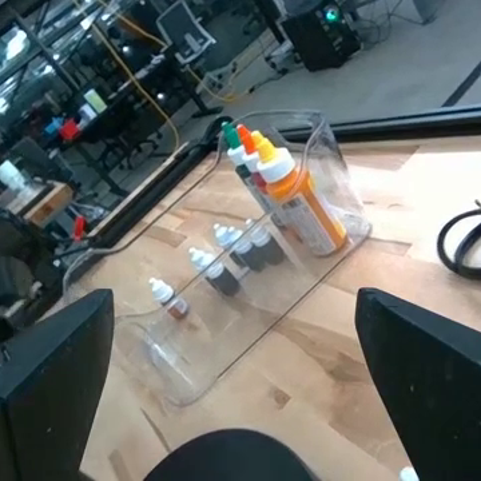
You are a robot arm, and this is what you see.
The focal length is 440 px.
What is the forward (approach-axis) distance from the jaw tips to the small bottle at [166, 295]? Approx. 288 millimetres
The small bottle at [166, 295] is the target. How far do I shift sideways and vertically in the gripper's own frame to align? Left 49 millimetres / down 149 millimetres
